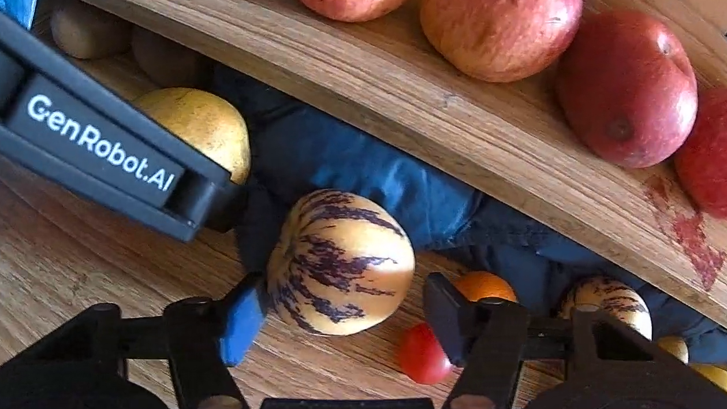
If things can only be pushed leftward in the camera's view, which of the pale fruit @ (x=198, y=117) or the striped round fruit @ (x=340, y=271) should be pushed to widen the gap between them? the pale fruit
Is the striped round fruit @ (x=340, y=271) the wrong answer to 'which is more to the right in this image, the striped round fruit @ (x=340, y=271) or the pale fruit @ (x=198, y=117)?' no
